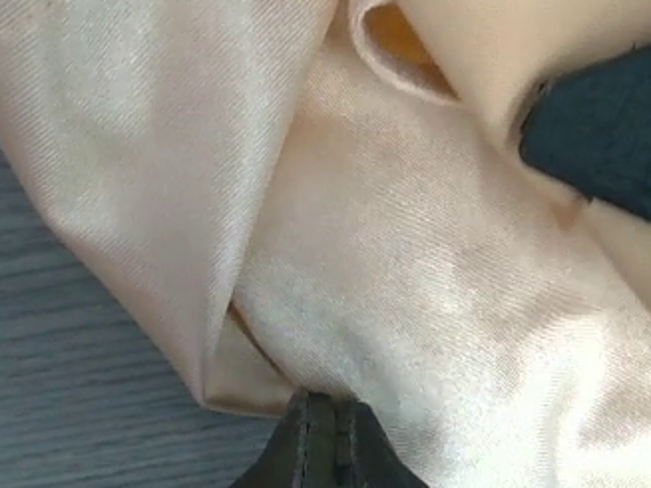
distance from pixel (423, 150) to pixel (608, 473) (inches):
3.2
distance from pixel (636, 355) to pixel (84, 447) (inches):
4.4
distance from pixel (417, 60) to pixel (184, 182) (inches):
1.7
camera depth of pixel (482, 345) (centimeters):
15.1
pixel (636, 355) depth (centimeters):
15.8
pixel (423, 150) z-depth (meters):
0.144
